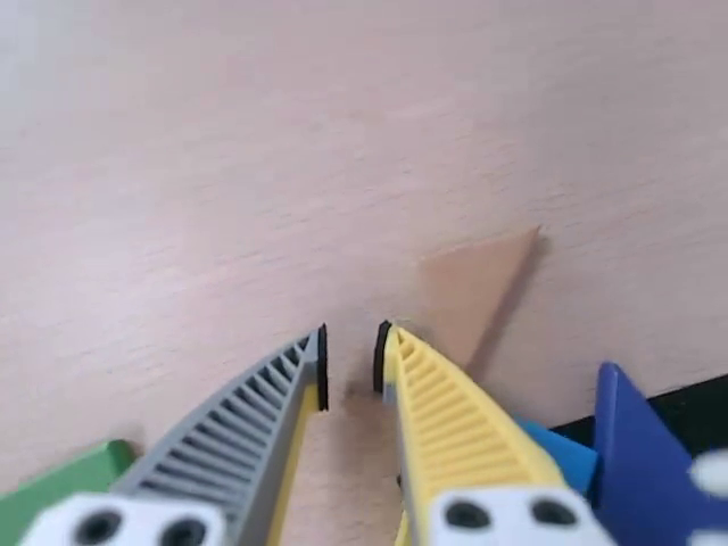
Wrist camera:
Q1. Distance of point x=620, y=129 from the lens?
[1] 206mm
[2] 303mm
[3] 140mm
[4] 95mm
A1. 3

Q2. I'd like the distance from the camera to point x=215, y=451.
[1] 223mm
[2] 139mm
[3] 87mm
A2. 3

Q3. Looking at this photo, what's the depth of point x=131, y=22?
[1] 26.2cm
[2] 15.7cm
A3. 2

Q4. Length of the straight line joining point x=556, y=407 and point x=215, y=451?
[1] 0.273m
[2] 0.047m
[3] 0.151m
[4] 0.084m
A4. 4

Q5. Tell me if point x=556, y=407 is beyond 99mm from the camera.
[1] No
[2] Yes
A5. 2

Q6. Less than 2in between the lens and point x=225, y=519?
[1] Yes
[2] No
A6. 2

